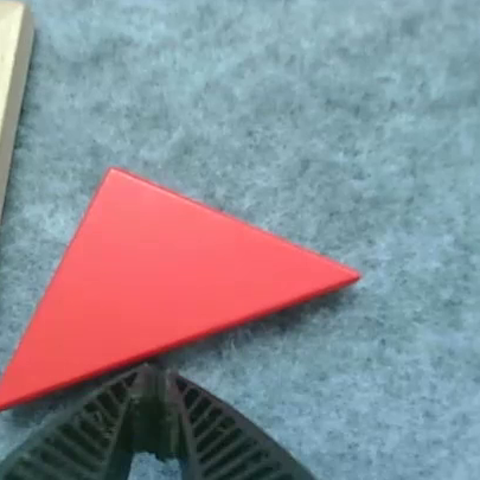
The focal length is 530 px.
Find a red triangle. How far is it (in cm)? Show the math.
Position in the image: (154, 281)
Opposite edges: (111, 168), (176, 348)
Size in the image = √((176 - 111)² + (348 - 168)²) = 191 px
Actual size ≈ 4.7 cm
Depth = focal length × actual size / size in the image = 530 × 4.7 / 191 = 13.0 cm
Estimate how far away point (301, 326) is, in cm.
13.4
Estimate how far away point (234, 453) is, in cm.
9.7
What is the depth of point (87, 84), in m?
0.146
